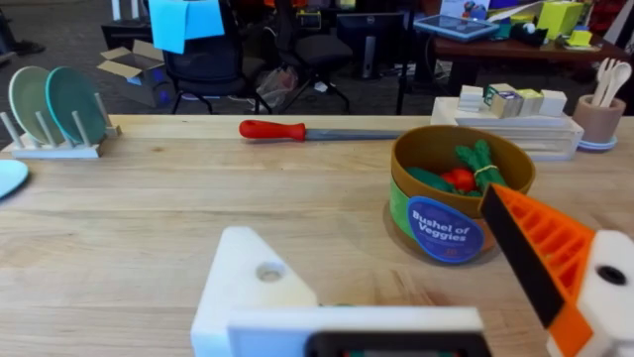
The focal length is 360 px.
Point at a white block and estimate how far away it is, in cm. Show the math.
Position in the image: (556, 99)
Opposite edges: (552, 116), (554, 91)
Span in the image = sqrt((554 - 552)**2 + (116 - 91)**2) = 25 px
True span ~ 3.6 cm
Depth = focal length * true span / span in the image = 360 * 3.6 / 25 = 51.8 cm
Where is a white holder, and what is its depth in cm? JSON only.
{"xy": [25, 148], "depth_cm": 54.7}
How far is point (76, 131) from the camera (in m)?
0.532
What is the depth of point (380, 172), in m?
0.515
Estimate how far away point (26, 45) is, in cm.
405.9
